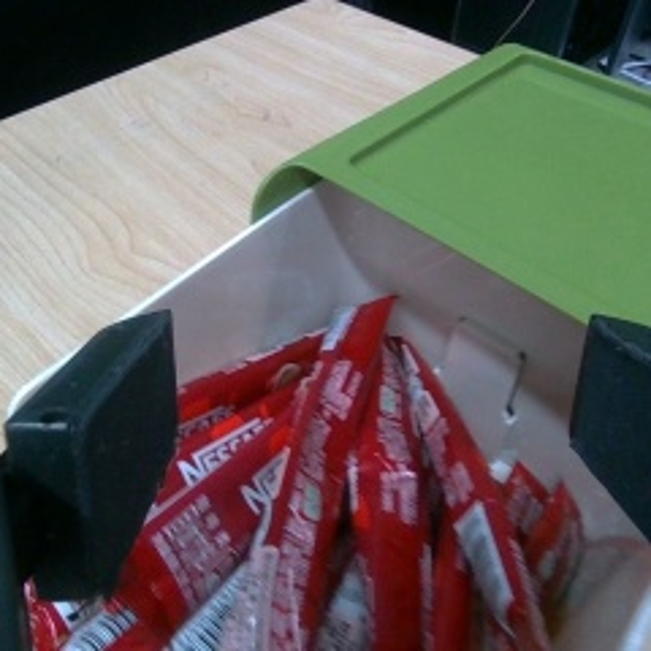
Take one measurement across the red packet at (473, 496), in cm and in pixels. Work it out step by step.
Actual size ~ 1.4 cm
Endpoints: (445, 507), (498, 487)
Size in the image = sqrt((498 - 445)**2 + (507 - 487)**2) = 57 px
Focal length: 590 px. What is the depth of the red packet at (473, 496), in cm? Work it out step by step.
Depth = focal length * actual size / size in the image = 590 * 1.4 / 57 = 14.5 cm
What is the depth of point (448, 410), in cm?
18.6
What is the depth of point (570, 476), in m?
0.211
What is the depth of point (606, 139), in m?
0.195
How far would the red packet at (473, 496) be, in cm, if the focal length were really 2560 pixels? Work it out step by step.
Depth = focal length * actual size / size in the image = 2560 * 1.4 / 57 = 62.9 cm
